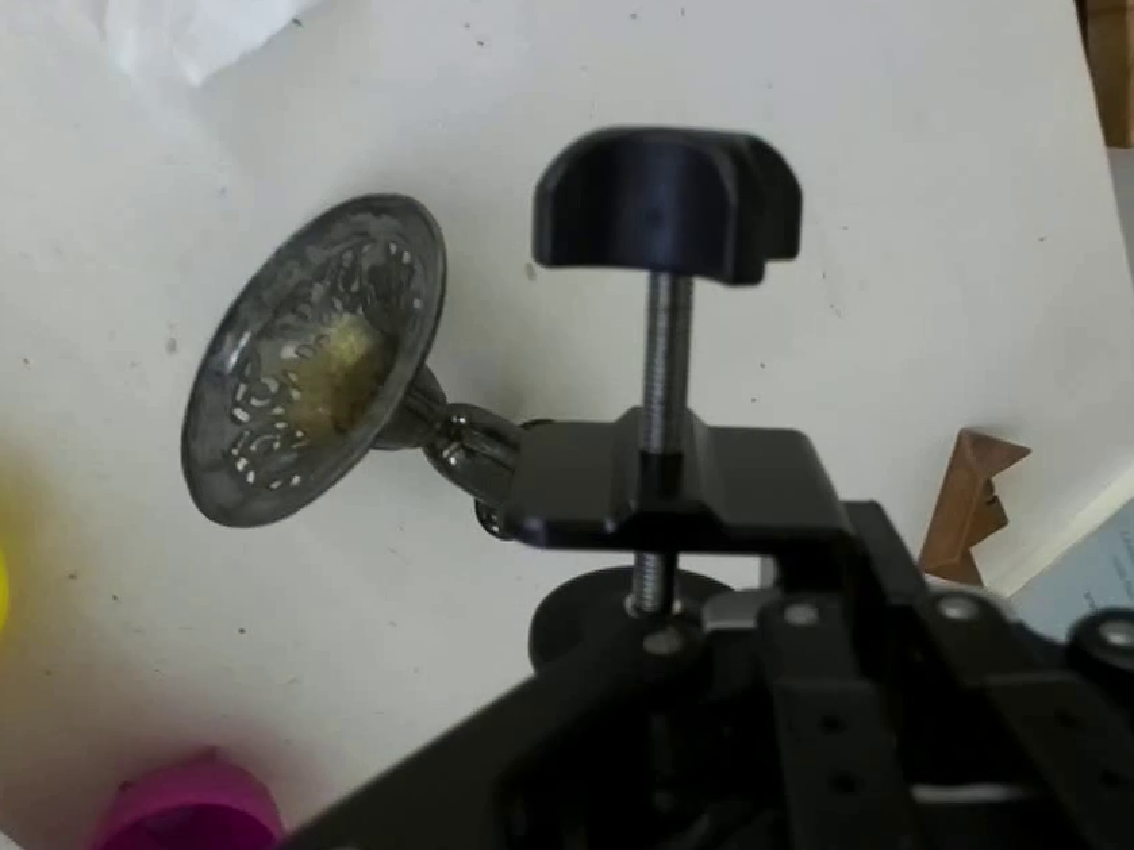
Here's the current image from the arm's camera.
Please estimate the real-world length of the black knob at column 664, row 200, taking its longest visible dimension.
3.7 centimeters

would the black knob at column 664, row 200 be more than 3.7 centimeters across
no

